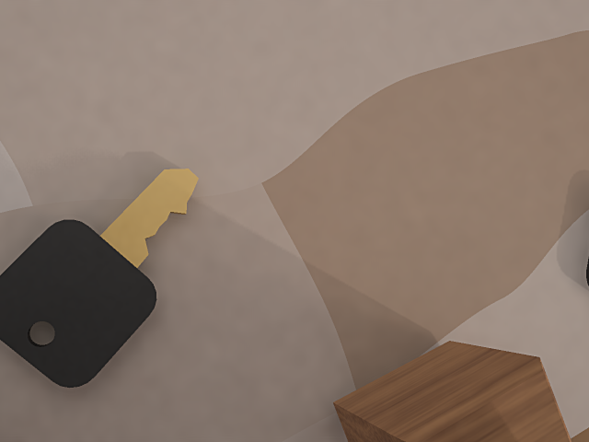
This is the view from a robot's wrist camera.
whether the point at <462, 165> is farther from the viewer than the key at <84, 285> yes
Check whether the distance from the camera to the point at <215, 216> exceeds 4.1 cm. yes
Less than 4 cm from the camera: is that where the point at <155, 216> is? no
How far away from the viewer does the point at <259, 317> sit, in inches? 4.0 in
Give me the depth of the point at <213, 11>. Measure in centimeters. 10.5 cm
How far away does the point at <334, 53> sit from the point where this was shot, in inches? 4.4 in
